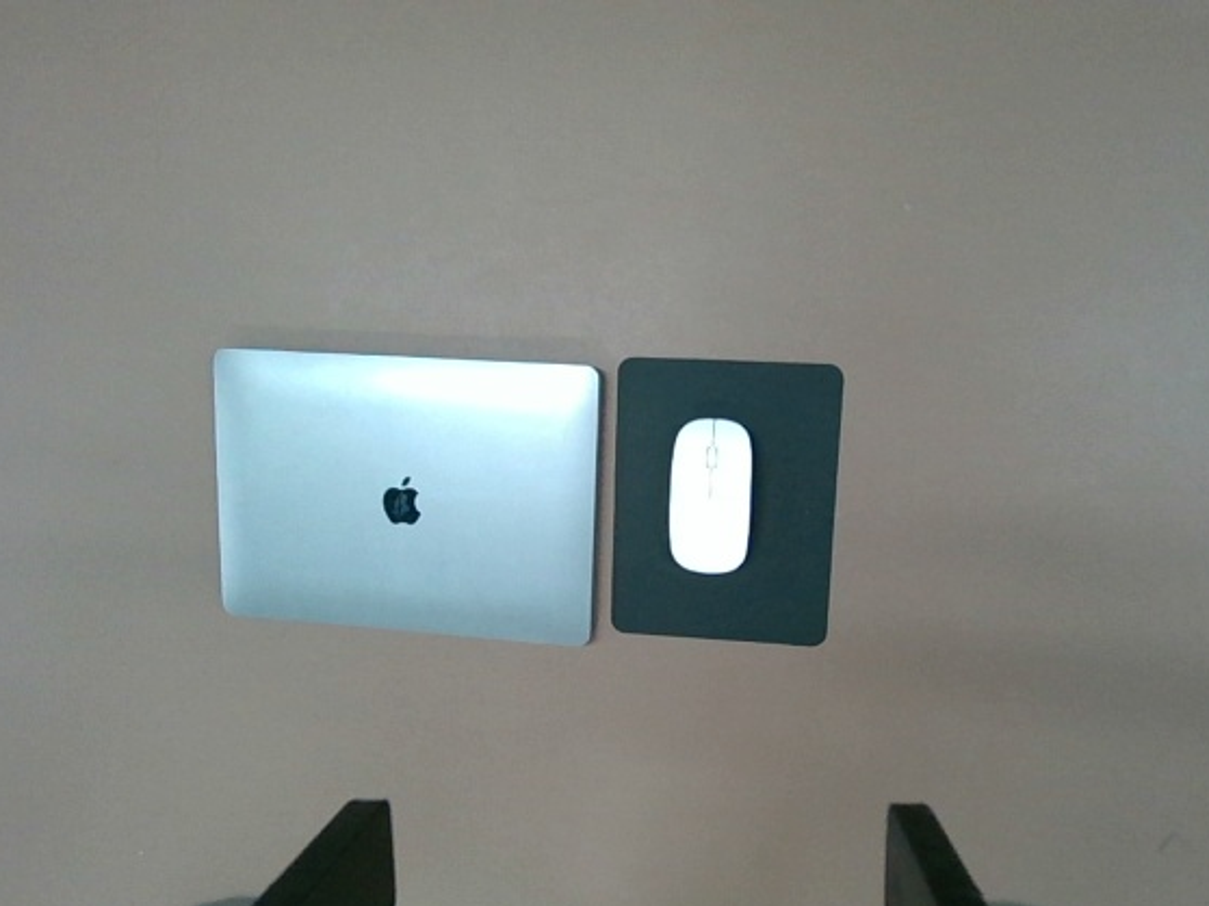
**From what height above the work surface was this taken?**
0.619 meters

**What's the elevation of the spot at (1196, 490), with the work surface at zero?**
0.000 meters

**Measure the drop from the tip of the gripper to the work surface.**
0.468 meters

